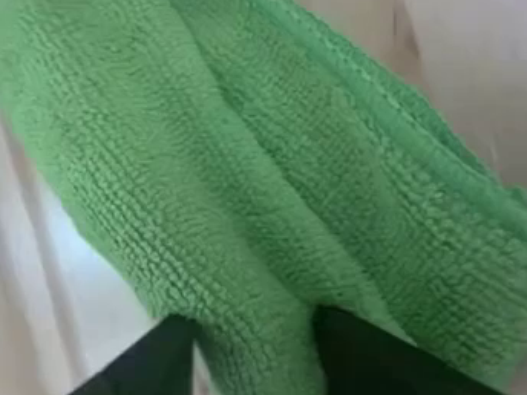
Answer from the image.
[request] alignment move for the green towel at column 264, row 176 (millimetres)? Answer in a sentence.
[reply] The move is 1 millimeter right and 32 millimeters up.
[request] How far away from the viewer does the green towel sit (millimetres)? Answer in a sentence.
[reply] Its depth is about 103 millimeters.
